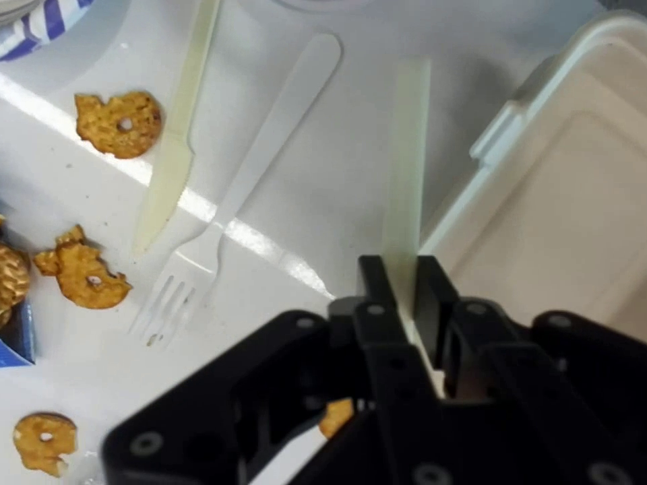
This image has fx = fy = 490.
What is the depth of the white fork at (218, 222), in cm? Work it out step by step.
Actual size ~ 19.1 cm
Opposite edges: (147, 345), (329, 34)
Apparent size = sqrt((329 - 147)**2 + (345 - 34)**2) = 360 px
Distance = focal length * actual size / apparent size = 490 * 19.1 / 360 = 26.0 cm
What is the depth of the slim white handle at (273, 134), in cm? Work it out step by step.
Actual size ~ 11.0 cm
Opposite edges: (218, 225), (334, 35)
Apparent size = sqrt((334 - 218)**2 + (225 - 35)**2) = 223 px
Distance = focal length * actual size / apparent size = 490 * 11.0 / 223 = 24.2 cm
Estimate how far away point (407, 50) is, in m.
0.24
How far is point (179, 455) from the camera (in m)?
0.08
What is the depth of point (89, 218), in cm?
25.7
